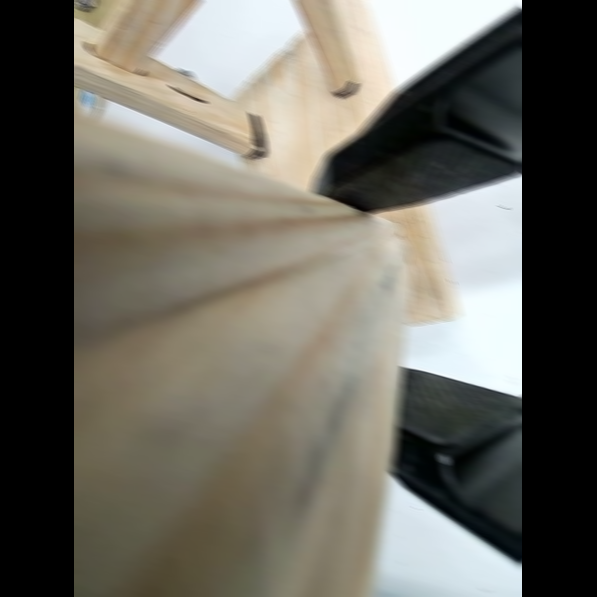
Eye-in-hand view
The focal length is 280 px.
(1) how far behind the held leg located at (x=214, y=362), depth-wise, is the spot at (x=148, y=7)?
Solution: 8.6 centimeters
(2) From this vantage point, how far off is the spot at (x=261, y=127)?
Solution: 25.2 centimeters
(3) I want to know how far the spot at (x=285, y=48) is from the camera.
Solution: 23.9 centimeters
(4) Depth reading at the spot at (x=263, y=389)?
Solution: 6.0 centimeters
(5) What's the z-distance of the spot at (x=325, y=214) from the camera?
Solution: 7.2 centimeters
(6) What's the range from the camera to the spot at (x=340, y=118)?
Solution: 21.0 centimeters
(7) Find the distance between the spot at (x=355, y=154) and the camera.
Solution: 6.6 centimeters
